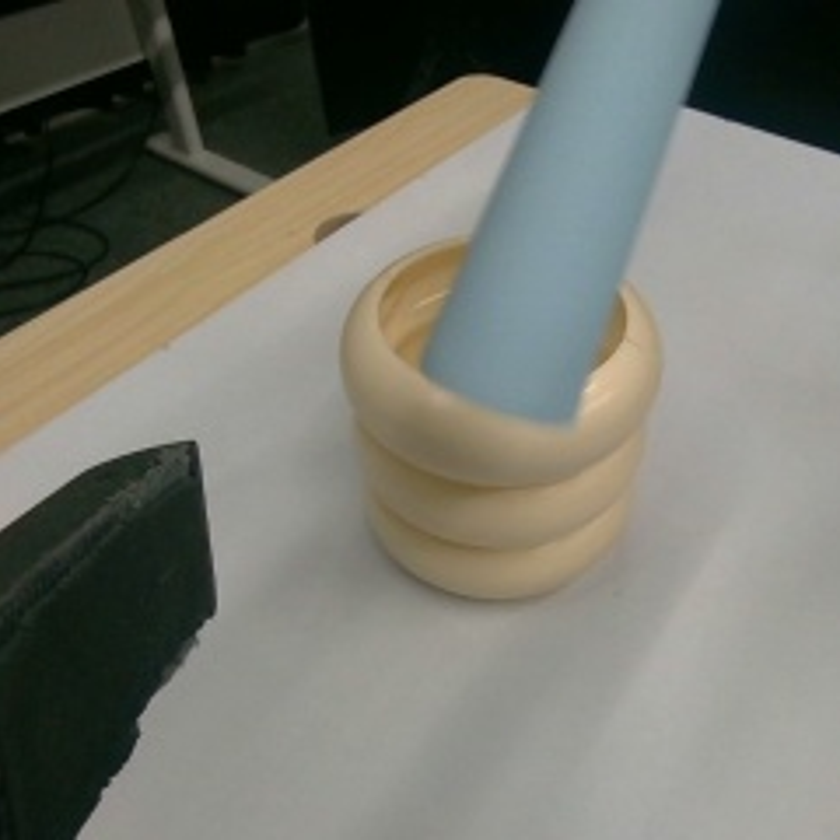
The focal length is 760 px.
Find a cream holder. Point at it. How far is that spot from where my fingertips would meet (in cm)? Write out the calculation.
Where the fingertips would meet: pixel (579, 470), depth ≈ 11.4 cm
Cream holder: pixel (502, 491), depth ≈ 23.2 cm
Forward = object depth - fingertip depth = 23.2 - 11.4 = 11.8 cm
Right of the fingertips ≈ -1.3 cm
Down from the fingertips ≈ 1.4 cm
Total distance = √(forward² + right² + down²) = √(11.8² + (-1.3)² + 1.4²) = 12.0 cm
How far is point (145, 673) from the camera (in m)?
0.072
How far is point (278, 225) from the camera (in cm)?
47.9
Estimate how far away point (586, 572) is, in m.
0.291
